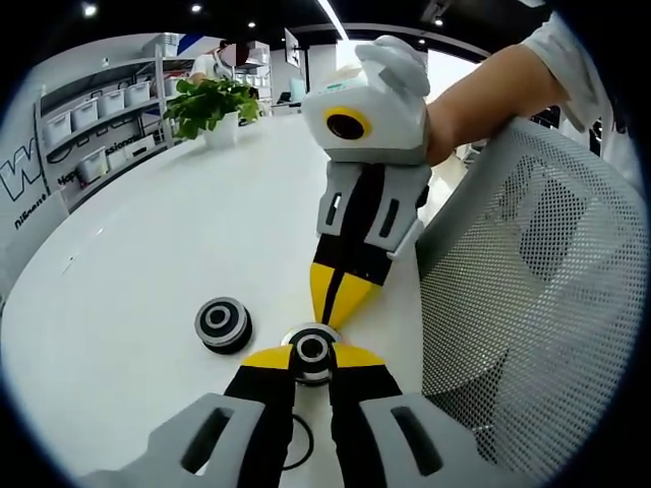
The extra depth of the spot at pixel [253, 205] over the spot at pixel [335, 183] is five inches.
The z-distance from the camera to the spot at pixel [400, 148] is four inches.
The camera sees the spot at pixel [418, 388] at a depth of four inches.
